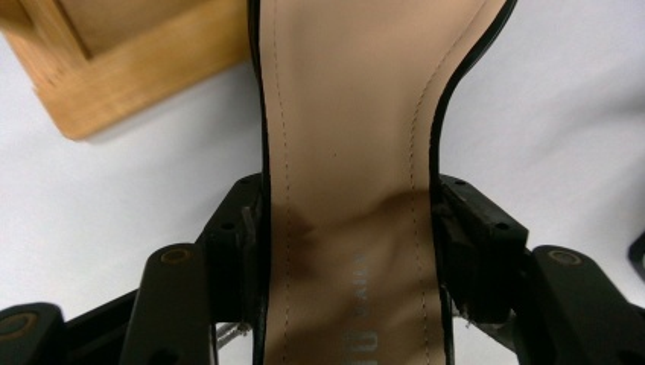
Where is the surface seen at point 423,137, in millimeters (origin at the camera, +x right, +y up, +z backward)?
(28, 12, -91)

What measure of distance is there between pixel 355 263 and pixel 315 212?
1.8 cm

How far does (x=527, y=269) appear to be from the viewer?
6.9 cm

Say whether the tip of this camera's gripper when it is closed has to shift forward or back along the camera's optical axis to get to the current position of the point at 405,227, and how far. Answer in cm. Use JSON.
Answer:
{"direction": "back", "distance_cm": 2.3}

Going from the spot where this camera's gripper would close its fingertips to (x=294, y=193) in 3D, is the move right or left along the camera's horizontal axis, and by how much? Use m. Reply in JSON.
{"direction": "left", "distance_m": 0.017}

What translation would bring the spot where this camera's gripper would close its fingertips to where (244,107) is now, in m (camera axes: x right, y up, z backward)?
(-0.040, 0.037, -0.015)

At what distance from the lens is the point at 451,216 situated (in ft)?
0.288

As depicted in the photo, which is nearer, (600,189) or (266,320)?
(266,320)

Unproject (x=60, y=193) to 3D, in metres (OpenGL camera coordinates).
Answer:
(-0.103, -0.004, -0.128)

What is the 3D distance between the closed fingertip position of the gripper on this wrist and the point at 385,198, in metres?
0.024

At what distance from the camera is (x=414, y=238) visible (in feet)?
0.295

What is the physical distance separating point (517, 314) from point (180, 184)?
0.119m

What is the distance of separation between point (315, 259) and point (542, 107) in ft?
0.382

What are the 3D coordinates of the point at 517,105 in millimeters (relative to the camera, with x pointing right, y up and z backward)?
(80, 32, -135)

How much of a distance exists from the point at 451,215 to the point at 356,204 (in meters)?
0.025

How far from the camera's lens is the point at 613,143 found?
0.140m

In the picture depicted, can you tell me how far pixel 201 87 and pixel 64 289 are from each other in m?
0.100

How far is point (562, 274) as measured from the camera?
6.3cm

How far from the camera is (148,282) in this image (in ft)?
0.201

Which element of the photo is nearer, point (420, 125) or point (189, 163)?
point (420, 125)

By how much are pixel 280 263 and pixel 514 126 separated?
0.369ft

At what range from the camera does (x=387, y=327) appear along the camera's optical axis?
8.8cm

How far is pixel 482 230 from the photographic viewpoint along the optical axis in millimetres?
75

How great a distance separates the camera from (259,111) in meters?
0.129
